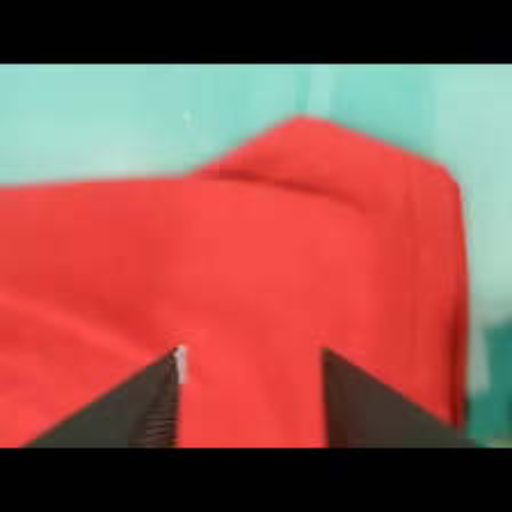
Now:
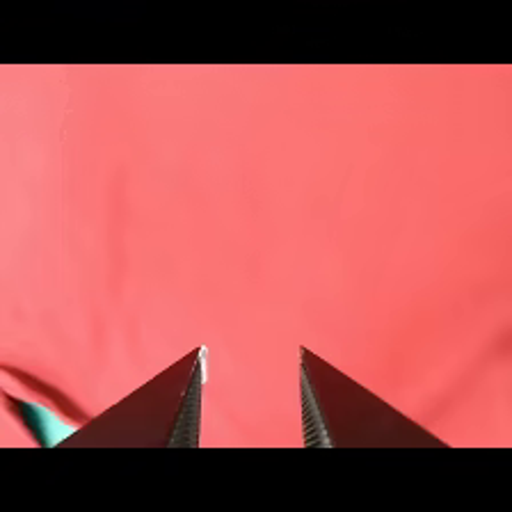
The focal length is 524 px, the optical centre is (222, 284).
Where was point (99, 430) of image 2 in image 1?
on the gripper
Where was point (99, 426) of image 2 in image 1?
on the gripper
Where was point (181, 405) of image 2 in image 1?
on the gripper
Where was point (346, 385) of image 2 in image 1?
on the gripper
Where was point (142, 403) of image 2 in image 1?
on the gripper
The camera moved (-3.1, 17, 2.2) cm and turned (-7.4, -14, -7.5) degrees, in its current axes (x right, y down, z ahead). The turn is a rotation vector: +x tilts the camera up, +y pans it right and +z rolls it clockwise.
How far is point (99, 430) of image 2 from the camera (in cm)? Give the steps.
In image 1: it moves with the camera, so can't triangulate
Depth ≈ 10.8 cm
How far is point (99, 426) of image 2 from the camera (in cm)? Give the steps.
In image 1: it moves with the camera, so can't triangulate
Depth ≈ 11.0 cm
